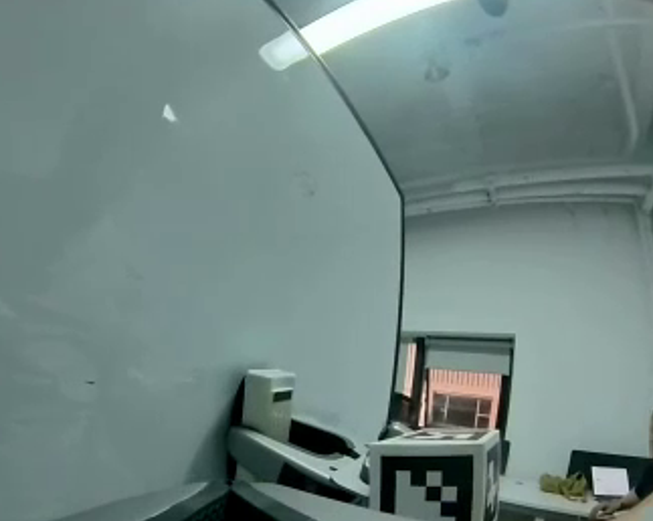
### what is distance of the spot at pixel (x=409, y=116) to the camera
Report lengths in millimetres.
2619 mm

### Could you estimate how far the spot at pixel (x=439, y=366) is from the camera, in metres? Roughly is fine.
2.63 m

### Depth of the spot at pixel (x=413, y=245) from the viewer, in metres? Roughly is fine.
3.01 m

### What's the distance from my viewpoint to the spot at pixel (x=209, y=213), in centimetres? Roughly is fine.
24 cm

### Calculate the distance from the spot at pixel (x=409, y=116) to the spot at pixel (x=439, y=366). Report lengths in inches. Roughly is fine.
82 in

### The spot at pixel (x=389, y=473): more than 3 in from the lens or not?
Yep

